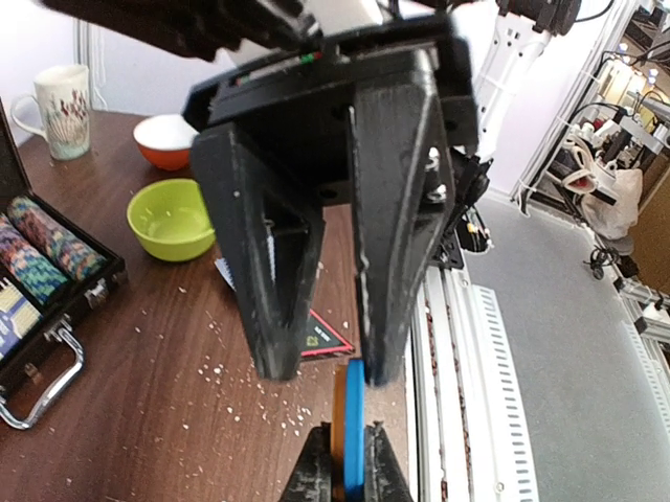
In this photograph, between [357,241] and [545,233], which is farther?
[545,233]

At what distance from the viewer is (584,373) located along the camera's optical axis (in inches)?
16.03

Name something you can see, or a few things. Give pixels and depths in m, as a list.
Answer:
- blue disc [355,419]: 0.074 m

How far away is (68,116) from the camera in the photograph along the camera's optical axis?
39.2 centimetres

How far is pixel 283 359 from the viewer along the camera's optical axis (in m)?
0.11

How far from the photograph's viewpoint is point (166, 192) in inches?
15.04

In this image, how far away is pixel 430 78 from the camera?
0.08 meters

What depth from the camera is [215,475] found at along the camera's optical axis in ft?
0.76

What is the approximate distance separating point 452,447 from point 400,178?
0.31 metres

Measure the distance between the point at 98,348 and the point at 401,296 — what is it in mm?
317

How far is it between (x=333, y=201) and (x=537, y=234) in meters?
0.64

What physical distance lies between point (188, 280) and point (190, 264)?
0.03 metres

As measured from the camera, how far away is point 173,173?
18.88 inches

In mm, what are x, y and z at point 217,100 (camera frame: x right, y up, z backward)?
(-42, 53, -103)

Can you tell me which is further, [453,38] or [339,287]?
[339,287]

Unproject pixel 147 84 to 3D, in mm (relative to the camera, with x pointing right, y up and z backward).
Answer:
(-421, 376, -603)

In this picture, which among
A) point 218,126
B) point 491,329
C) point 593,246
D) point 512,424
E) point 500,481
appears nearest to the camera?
point 218,126

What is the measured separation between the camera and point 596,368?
0.42 m
